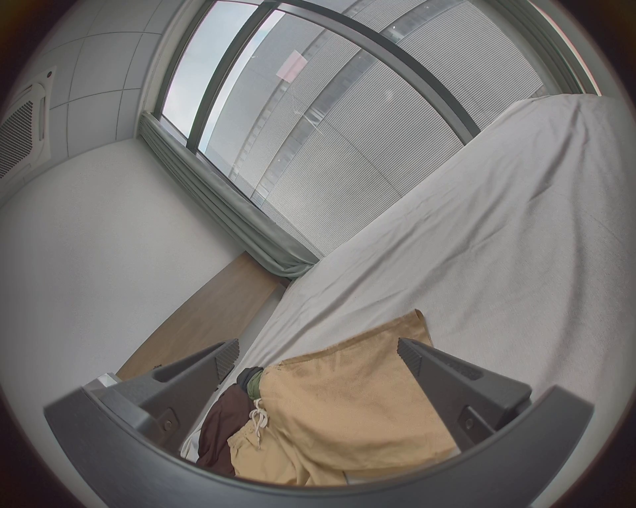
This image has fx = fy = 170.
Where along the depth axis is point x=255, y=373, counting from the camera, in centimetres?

49.5 centimetres.

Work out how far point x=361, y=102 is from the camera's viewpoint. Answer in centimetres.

77.8 centimetres.

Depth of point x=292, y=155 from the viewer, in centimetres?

107.4 centimetres.

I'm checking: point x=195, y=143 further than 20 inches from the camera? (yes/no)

Yes.

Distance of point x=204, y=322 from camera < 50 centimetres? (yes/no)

No.

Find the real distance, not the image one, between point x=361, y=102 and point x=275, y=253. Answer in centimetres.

117.6 centimetres.

